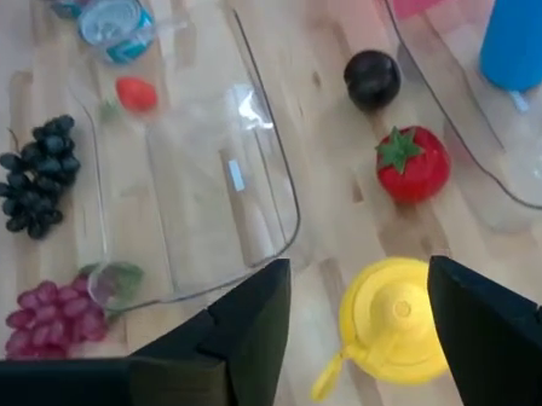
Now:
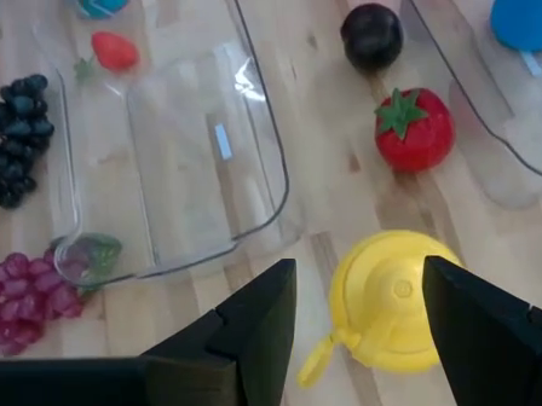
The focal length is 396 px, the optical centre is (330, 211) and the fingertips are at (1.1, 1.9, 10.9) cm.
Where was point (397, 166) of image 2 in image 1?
[397, 197]
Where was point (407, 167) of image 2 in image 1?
[406, 198]
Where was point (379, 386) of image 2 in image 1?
[383, 397]
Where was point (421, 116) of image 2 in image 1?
[418, 152]
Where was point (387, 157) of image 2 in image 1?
[388, 189]
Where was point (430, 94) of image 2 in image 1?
[425, 132]
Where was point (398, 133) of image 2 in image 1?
[398, 168]
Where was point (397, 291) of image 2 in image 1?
[398, 311]
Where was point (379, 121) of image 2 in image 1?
[380, 157]
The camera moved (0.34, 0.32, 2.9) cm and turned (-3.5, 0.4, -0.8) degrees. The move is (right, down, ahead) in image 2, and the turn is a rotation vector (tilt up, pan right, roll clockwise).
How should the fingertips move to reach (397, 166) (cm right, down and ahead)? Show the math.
Match in image 1: (397, 197)
Lens distortion: small
Corrected for the turn = (397, 197) rotated by (3.5, -0.4, 0.8) degrees = (395, 174)
Parallax in y = 174 - 166 = 8 px, too small to triangulate
Depth by eye ≈ 32.0 cm
Right of the camera = (x - centre x) * depth / focal length = (397 - 330) * 32.0 / 396 = 5.4 cm
Down from the camera = (y - centre y) * depth / focal length = (166 - 211) * 32.0 / 396 = -3.6 cm
Offset = (right, down, depth) - fingertips = (5.4, -3.6, 32.0) - (1.1, 1.9, 10.9) = (4.3, -5.5, 21.1) cm
Would closing now pinch that exact spot? no
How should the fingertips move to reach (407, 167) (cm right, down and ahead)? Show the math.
Match in image 1: (406, 198)
Lens distortion: small
Corrected for the turn = (406, 198) rotated by (3.5, -0.4, 0.8) degrees = (404, 175)
Parallax in y = 175 - 167 = 8 px, too small to triangulate
Depth by eye ≈ 31.8 cm
Right of the camera = (x - centre x) * depth / focal length = (407 - 330) * 31.8 / 396 = 6.2 cm
Down from the camera = (y - centre y) * depth / focal length = (167 - 211) * 31.8 / 396 = -3.5 cm
Offset = (right, down, depth) - fingertips = (6.2, -3.5, 31.8) - (1.1, 1.9, 10.9) = (5.1, -5.4, 20.9) cm
Would closing now pinch that exact spot? no
